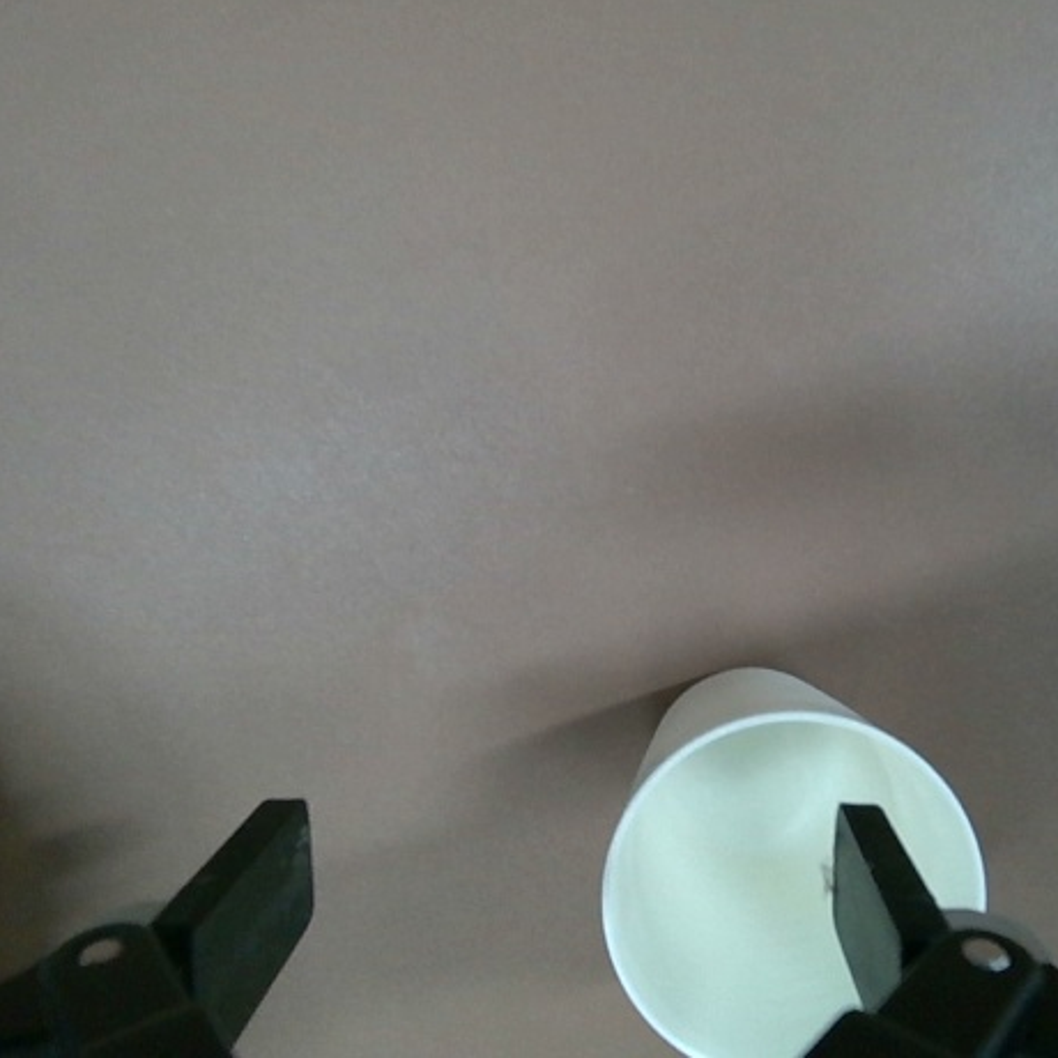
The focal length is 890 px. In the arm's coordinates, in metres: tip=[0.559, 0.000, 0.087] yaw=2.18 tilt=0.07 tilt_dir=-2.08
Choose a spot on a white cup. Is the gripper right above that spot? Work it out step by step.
White cup: at (741, 863)
Where the gripper would land: (602, 722)
Offset right in the image: about 0.039 m
Offset up in the image: about -0.039 m
Image right, in the arm's axes = (cos(yaw), sin(yaw)) = (cos(2.18), sin(2.18)) = (-0.572, 0.820)
Image up, in the arm's axes = (-sin(yaw), cos(yaw)) = (-0.820, -0.572)
Move = offset right * image right + offset up * image up = 0.039 * (-0.572, 0.820) + (-0.039) * (-0.820, -0.572) = (0.010, 0.054) m
New position = tip + move = (0.559, 0.000) + (0.010, 0.054) = (0.569, 0.054) m
Length of the move = sqrt(0.010^2 + 0.054^2) = 0.055 m
Lined up (within 0.02 m)? 0.055 >= 0.02, so no
